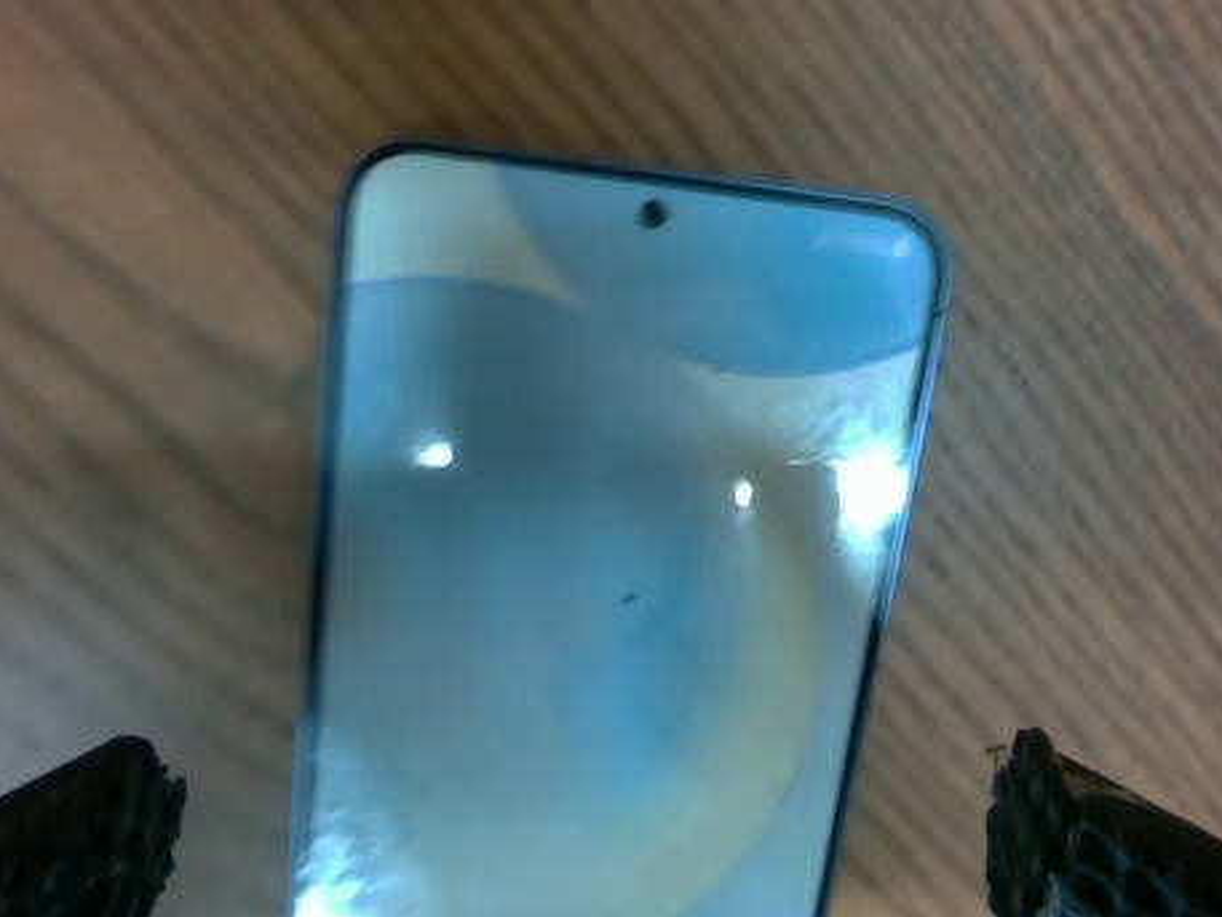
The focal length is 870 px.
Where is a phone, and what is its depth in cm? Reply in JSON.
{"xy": [635, 343], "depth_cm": 10.7}
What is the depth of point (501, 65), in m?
0.11
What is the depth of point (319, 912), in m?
0.12
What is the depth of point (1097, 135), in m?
0.12
